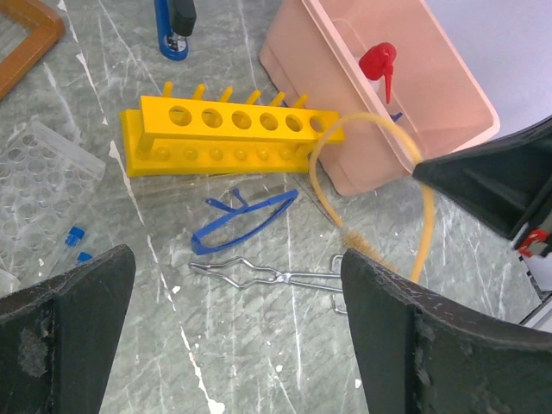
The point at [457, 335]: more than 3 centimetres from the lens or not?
yes
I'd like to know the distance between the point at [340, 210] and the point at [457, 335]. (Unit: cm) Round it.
46
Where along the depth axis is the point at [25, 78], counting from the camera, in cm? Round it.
37
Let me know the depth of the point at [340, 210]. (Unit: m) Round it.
0.52
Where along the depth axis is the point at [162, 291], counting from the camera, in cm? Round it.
37
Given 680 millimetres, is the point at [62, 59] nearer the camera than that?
yes
